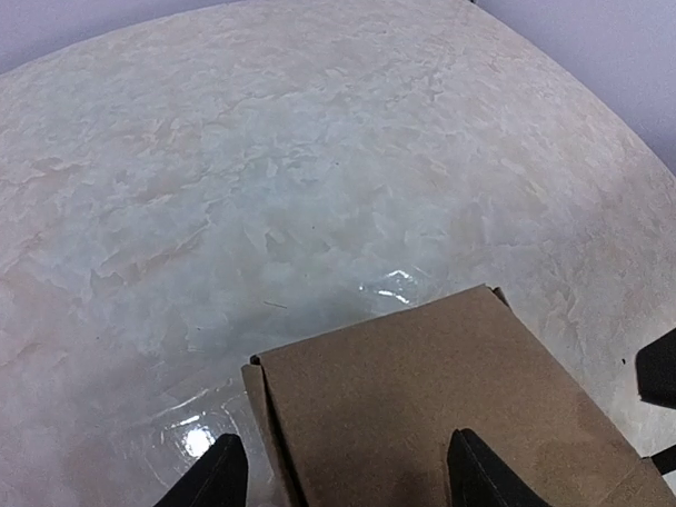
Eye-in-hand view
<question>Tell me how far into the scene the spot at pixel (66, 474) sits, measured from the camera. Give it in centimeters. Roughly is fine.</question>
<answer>14 centimeters</answer>
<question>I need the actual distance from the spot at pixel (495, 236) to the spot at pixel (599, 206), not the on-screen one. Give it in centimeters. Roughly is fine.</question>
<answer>15 centimeters</answer>
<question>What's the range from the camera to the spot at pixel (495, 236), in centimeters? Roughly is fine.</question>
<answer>27 centimeters</answer>
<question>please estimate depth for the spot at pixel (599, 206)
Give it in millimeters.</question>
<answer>317 millimeters</answer>
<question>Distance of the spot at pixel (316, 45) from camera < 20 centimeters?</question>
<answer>nope</answer>
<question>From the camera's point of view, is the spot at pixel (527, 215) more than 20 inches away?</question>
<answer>nope</answer>
